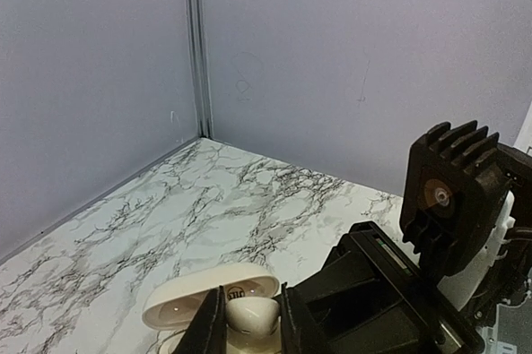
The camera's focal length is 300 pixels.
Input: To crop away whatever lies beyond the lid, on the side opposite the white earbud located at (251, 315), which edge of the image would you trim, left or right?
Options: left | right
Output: left
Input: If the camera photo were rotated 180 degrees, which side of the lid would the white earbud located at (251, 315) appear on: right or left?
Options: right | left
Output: left
